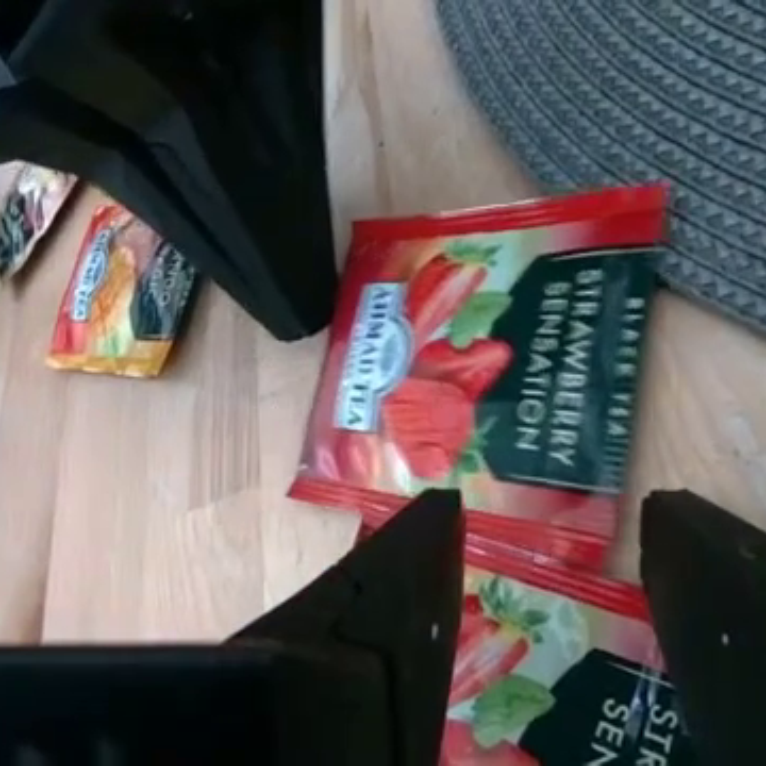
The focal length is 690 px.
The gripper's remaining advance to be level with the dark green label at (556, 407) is 1.7 cm.
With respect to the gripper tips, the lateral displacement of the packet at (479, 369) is 1.2 cm to the left.
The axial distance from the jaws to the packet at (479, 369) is 3.1 cm.
